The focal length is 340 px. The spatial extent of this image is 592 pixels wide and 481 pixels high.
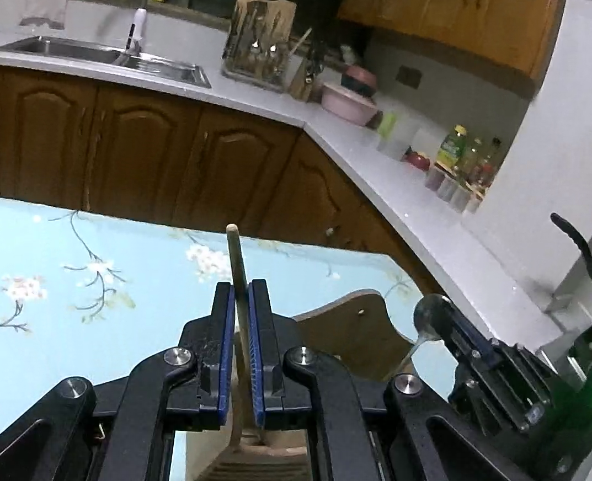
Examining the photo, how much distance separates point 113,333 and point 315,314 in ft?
0.71

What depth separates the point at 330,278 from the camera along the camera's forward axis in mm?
515

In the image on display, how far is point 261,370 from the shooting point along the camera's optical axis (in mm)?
81

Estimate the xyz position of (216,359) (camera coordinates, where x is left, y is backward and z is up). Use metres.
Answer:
(0.019, -0.081, -0.031)

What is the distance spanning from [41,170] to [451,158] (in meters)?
1.48

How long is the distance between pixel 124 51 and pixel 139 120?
18.81 inches

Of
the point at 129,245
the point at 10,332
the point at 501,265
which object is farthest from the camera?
the point at 501,265

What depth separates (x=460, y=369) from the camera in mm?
185

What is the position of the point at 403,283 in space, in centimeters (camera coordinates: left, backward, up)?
(-19.6, -59.7, -8.0)

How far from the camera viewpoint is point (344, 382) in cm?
7.5

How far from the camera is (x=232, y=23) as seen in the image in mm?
1193

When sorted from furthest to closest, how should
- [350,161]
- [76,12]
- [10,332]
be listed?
[76,12] > [350,161] > [10,332]

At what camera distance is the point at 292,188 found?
1.21 metres

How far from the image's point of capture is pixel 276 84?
1426 millimetres

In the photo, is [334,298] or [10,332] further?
[334,298]

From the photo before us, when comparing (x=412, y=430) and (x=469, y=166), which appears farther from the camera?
(x=469, y=166)

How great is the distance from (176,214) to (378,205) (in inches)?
31.16

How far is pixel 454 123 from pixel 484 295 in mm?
881

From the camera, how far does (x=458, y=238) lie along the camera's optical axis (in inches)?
30.84

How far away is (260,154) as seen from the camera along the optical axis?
119.4 centimetres

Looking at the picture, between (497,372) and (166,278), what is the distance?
1.145 ft

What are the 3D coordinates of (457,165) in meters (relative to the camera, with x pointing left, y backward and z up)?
(-0.607, -1.138, 0.255)

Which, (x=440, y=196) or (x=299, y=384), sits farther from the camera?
(x=440, y=196)
